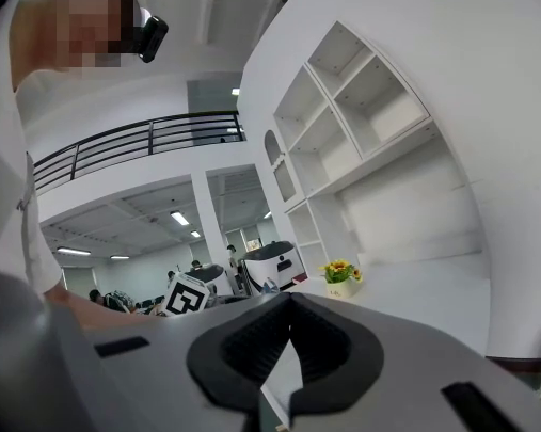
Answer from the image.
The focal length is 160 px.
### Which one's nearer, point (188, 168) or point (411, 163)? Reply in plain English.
Weighing point (188, 168) against point (411, 163) for camera distance, the nearer is point (411, 163).

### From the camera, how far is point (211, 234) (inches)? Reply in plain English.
Along the camera's viewing axis, point (211, 234) is 82.6 in out.

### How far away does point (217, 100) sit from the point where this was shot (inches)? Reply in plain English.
Point (217, 100) appears at a camera distance of 145.6 in.

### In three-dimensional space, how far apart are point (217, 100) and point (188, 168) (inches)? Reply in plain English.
Point (217, 100) and point (188, 168) are 110.5 in apart.

